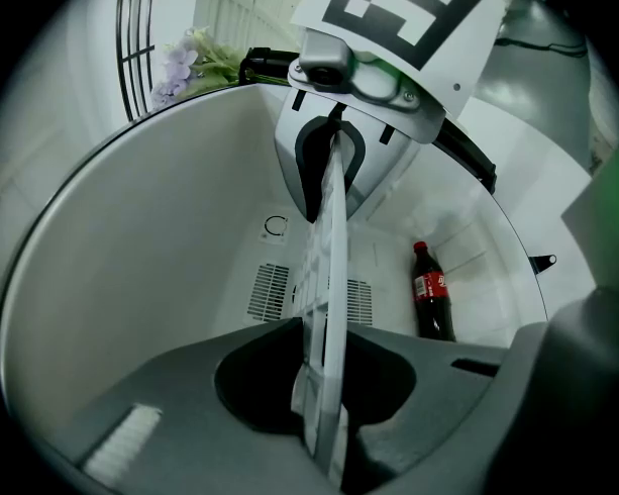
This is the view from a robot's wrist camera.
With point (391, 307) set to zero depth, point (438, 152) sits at -0.08 m.
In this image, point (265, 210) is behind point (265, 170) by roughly 0.05 m.
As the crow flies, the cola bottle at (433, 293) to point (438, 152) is 0.23 m.
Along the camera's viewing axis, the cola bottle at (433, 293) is 0.22 m out.
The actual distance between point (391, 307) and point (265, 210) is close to 0.30 m.
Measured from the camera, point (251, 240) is 0.25 m away.
